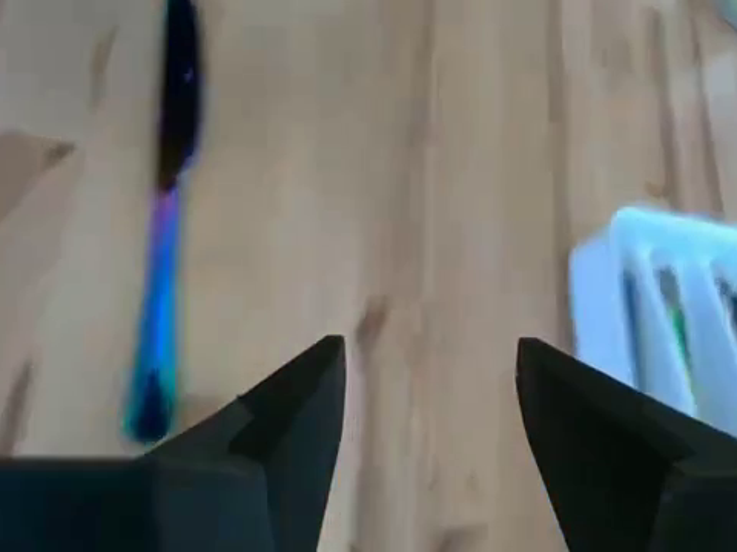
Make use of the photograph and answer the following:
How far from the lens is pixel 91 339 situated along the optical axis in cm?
20.9

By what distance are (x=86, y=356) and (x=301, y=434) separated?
17.4 cm

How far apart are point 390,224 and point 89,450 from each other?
0.174 m

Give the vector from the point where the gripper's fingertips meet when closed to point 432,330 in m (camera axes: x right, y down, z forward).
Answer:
(0.020, 0.011, 0.162)

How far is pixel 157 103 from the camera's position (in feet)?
0.798

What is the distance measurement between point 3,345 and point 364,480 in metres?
0.162

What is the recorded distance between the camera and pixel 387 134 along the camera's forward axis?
0.289m

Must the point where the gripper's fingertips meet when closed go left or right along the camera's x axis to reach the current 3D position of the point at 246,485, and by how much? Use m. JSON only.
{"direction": "left", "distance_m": 0.027}

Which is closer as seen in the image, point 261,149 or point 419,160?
point 261,149

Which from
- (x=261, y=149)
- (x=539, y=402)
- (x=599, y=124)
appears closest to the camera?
(x=539, y=402)

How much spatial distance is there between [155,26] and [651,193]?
34.6 centimetres

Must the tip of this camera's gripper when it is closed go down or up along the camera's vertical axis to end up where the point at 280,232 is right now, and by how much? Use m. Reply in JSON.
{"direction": "up", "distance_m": 0.040}

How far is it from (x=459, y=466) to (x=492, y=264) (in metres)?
0.116

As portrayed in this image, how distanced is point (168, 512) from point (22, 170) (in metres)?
0.230

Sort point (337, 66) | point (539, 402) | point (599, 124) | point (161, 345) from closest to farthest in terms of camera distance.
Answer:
point (539, 402) < point (161, 345) < point (337, 66) < point (599, 124)

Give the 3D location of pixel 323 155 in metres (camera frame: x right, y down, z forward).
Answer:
(-0.024, -0.065, 0.270)

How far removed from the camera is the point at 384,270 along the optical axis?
0.881 ft

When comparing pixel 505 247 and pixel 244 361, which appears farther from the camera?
pixel 505 247

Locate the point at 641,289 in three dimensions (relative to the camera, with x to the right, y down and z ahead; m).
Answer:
(0.175, 0.008, 0.311)

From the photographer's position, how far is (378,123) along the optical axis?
28.8 centimetres

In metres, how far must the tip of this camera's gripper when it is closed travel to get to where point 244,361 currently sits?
0.142

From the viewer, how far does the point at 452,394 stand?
26.7 centimetres

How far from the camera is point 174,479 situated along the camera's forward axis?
0.036 metres

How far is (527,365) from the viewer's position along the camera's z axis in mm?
96

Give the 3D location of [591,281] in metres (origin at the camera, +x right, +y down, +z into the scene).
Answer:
(0.136, 0.003, 0.296)

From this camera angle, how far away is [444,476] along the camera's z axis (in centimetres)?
25.4

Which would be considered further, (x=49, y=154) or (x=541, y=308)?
(x=541, y=308)
